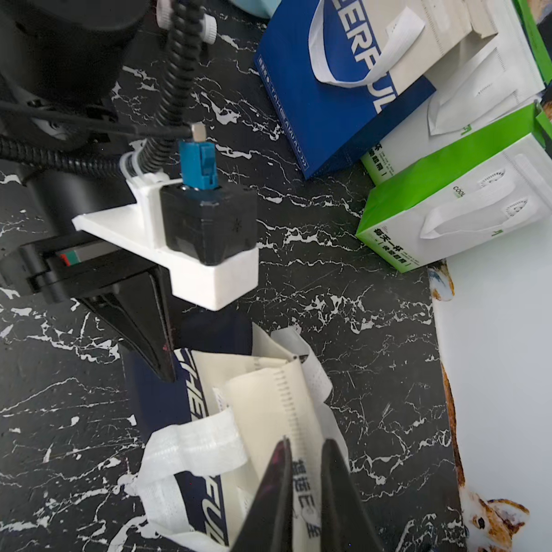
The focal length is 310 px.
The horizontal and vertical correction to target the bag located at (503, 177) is 0.22 m to the right and 0.03 m up.
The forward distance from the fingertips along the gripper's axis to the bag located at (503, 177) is 0.30 m.
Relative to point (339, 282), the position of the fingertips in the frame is lower.
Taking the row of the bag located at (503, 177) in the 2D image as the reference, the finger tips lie below it.
